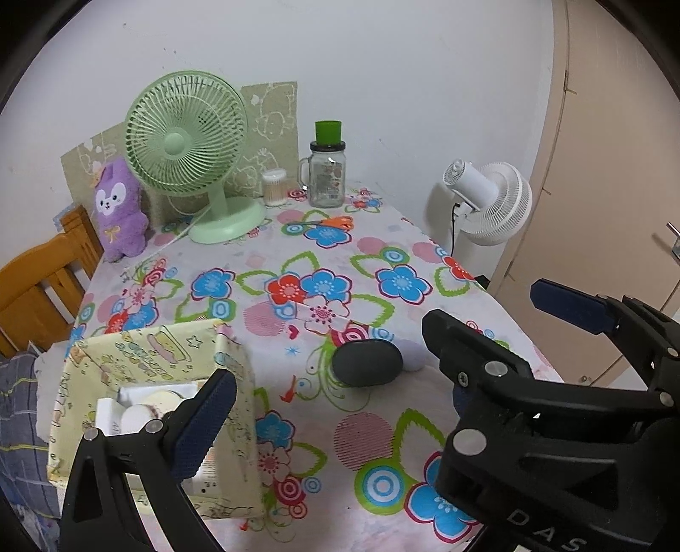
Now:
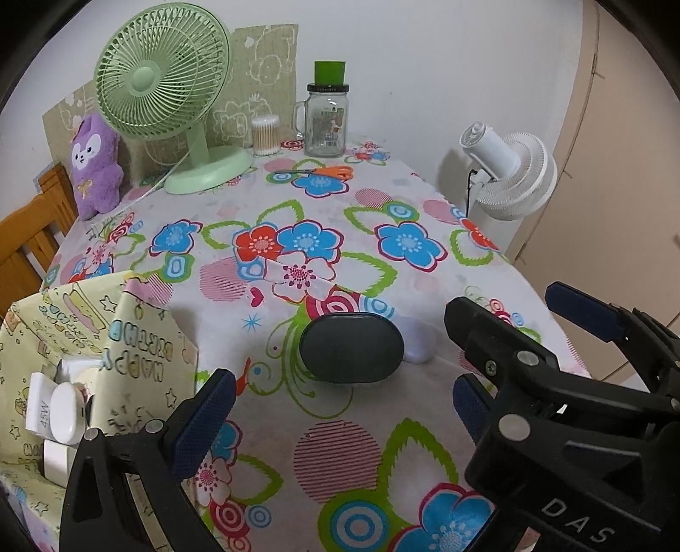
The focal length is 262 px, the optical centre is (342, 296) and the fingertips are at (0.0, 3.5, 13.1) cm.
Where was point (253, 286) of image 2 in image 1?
[290, 324]
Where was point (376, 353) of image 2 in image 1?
[384, 365]
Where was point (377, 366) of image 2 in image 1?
[385, 374]
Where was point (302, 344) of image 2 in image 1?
[333, 363]
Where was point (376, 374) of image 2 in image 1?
[385, 379]
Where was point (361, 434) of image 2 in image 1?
[378, 420]
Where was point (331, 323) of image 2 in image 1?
[351, 347]
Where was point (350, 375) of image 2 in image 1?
[368, 380]
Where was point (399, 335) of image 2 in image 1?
[399, 353]
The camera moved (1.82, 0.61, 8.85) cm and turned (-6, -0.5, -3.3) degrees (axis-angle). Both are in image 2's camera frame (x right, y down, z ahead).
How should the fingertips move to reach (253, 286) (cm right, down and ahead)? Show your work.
In image 1: (290, 324)
Lens distortion: small
Without the rotation = (290, 324) rotated by (6, 0.5, 3.3) degrees = (292, 294)
Disparity in x = 292 - 253 = 39 px
Pixels from centre = 292 - 342 = -50 px
Depth = (focal length * move right - pixels from centre * move ahead) / disparity = (262 * 1.82 - (-50) * 8.85) / 39 = (476.84 - (-442.5)) / 39 = 919.34 / 39 = 23.6 cm
Right of the camera ~ -8.4 cm
Down from the camera ~ -1.0 cm
From the fingertips = (right, down, depth) - fingertips = (-8.4, -1.0, 23.6) - (0.0, 3.5, 13.1) = (-8.4, -4.5, 10.5) cm
Would closing now pinch that exact spot? no
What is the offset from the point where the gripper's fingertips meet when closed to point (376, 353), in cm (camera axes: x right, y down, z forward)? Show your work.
In image 1: (384, 365)
Lens distortion: too large to triangulate
Depth by eye ~ 17.9 cm
Right of the camera = (x - centre x) * depth / focal length = (376 - 342) * 17.9 / 262 = 2.3 cm
Down from the camera = (y - centre y) * depth / focal length = (353 - 296) * 17.9 / 262 = 3.9 cm
From the fingertips = (right, down, depth) - fingertips = (2.3, 3.9, 17.9) - (0.0, 3.5, 13.1) = (2.3, 0.4, 4.8) cm
Would closing now pinch that exact spot? no
